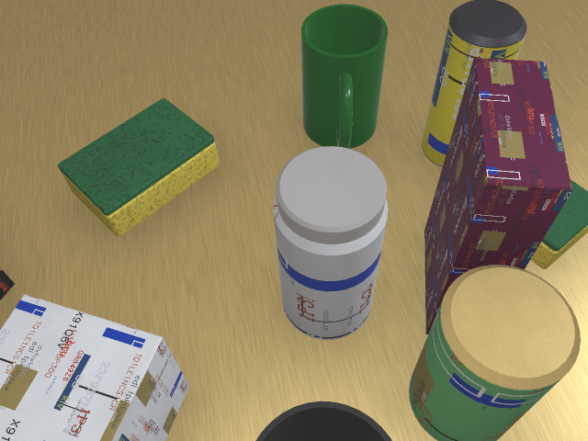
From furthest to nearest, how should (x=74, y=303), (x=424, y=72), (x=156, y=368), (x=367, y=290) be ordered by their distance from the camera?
(x=424, y=72) → (x=74, y=303) → (x=367, y=290) → (x=156, y=368)

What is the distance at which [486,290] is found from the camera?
27.8 centimetres

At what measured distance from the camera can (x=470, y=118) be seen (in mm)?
302

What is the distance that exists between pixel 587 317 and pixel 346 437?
215 mm

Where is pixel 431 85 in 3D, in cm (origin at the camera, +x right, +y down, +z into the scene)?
(13.4, -13.2, 54.4)

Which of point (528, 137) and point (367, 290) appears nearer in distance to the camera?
point (528, 137)

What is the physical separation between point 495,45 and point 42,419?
35.5 centimetres

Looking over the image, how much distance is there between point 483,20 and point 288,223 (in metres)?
0.213

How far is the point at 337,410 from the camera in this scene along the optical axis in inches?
10.76

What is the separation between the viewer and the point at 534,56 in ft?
1.854

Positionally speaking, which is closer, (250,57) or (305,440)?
(305,440)

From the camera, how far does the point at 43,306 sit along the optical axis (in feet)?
1.063

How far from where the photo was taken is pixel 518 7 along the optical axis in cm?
61.3

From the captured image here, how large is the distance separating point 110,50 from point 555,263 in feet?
1.567

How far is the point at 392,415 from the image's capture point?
1.192 ft

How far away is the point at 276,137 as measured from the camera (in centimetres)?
51.1

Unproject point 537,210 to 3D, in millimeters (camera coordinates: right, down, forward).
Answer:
(117, -5, 268)
